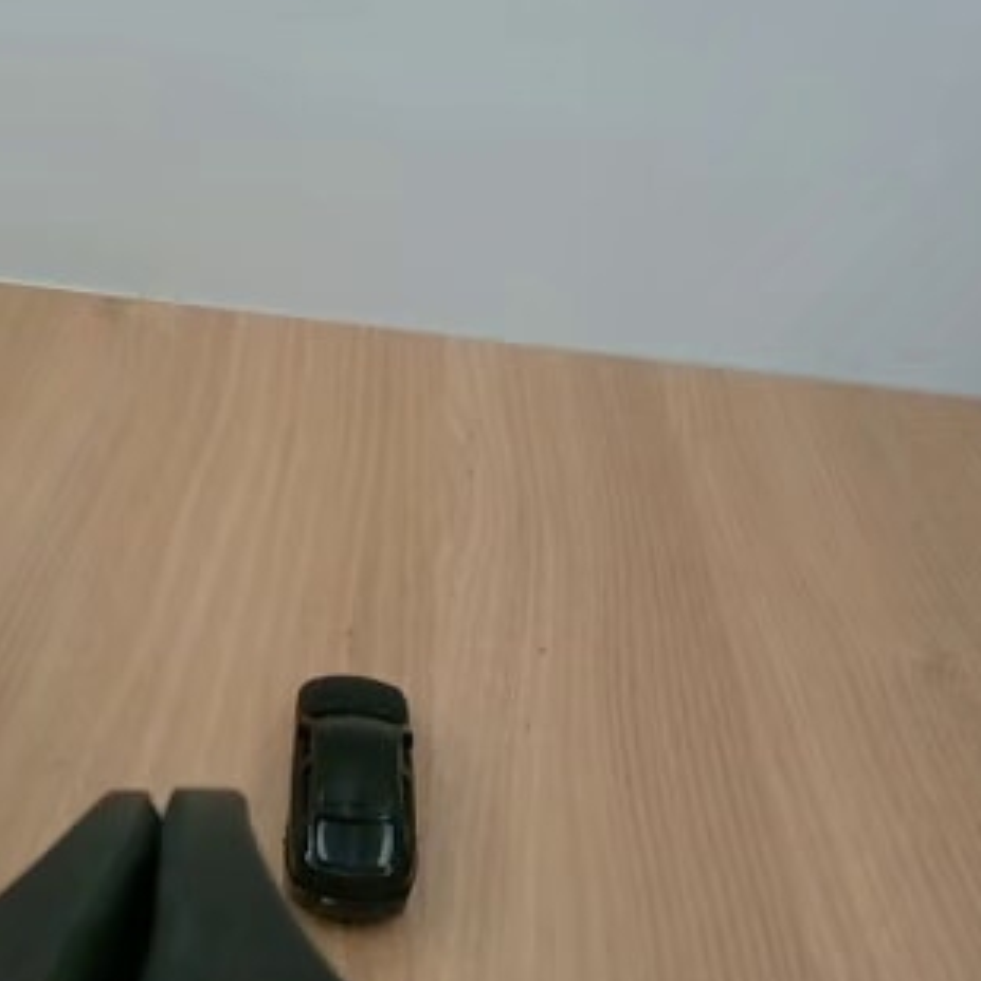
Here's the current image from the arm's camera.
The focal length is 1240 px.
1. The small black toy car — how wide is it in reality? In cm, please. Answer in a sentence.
The span of the small black toy car from edge to edge is 2.6 cm.
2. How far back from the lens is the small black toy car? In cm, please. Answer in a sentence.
From where the picture was taken, the small black toy car is about 26.0 cm away.
